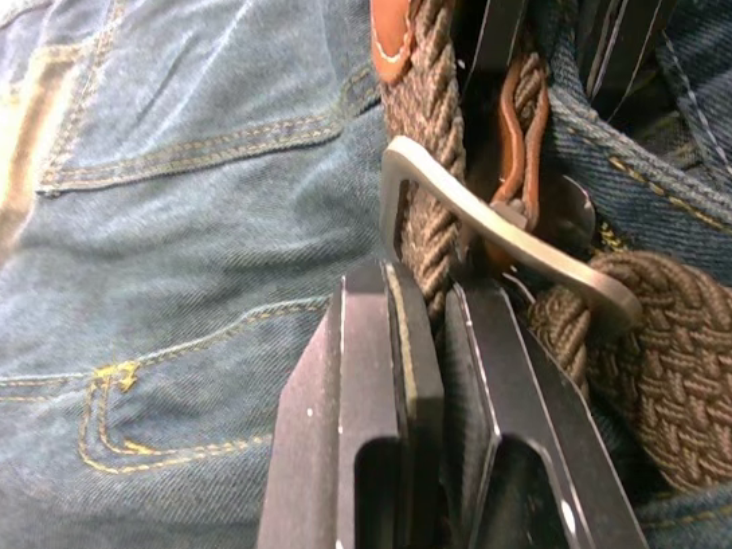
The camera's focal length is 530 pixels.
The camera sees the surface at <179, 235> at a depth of 17.7 centimeters.
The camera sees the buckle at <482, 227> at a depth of 7.5 centimeters.
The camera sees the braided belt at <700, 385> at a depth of 6.8 centimeters.
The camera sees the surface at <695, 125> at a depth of 10.3 centimeters.
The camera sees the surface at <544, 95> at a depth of 8.9 centimeters.
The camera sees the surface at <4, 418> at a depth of 18.1 centimeters.
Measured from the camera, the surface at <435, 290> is 8.0 centimeters away.
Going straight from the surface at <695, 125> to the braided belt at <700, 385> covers 6.0 centimeters.
